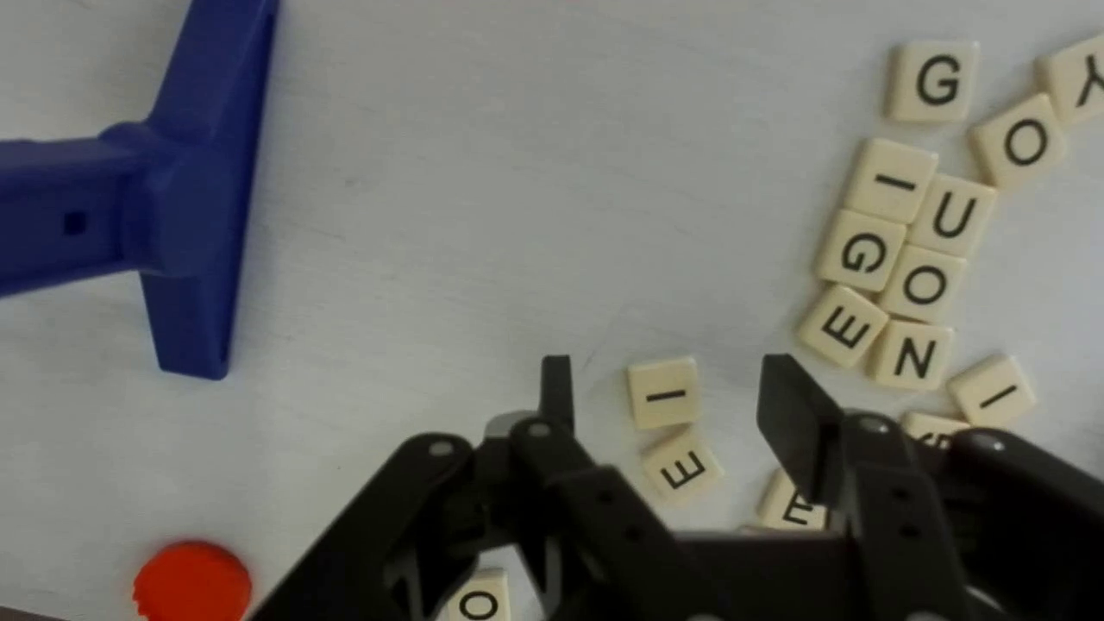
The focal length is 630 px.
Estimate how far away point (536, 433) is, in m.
0.122
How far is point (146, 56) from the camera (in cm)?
15.2
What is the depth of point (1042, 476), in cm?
10.6
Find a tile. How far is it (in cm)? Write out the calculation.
Position in the image: (894, 169)
Opposite edges: (880, 217), (902, 144)
Size in pixels = √((902 − 880)² + (217 − 144)²) = 76 px
Physical size ≈ 1.9 cm
Depth = focal length × physical size / size in pixels = 630 × 1.9 / 76 = 15.8 cm
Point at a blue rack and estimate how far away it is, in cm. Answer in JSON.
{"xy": [124, 201], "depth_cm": 11.9}
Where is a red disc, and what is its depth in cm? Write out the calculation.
Position in the image: (193, 587)
Opposite edges: (134, 581), (250, 581)
Size in pixels = 250 − 134 = 116 px
Physical size ≈ 3.4 cm
Depth = focal length × physical size / size in pixels = 630 × 3.4 / 116 = 18.5 cm
